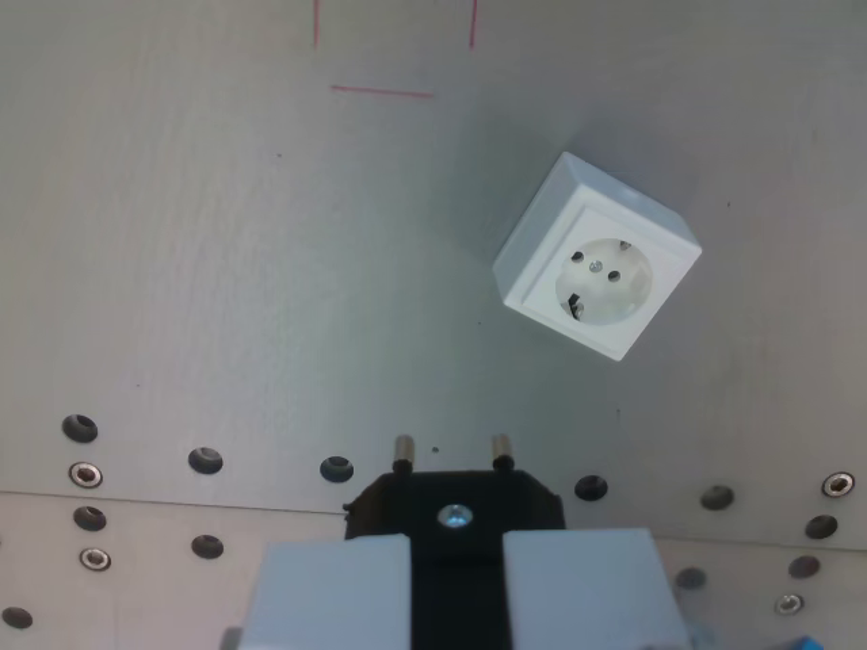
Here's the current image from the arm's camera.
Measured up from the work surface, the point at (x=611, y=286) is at 1.4 inches.
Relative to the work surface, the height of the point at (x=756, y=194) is 0.0 inches.
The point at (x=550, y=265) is 2.1 inches above the work surface.
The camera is 14.6 inches above the work surface.
